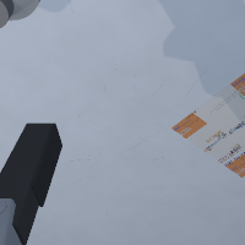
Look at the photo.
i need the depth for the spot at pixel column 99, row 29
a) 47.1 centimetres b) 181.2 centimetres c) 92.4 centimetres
a)
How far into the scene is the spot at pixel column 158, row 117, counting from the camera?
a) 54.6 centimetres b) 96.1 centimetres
a)
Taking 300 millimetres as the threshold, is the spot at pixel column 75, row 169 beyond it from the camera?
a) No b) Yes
b)
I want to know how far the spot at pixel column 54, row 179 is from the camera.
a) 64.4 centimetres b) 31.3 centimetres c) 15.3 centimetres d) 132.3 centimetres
a)
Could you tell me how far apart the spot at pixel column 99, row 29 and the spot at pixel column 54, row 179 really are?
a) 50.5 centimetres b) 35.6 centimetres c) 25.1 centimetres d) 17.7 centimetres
c)
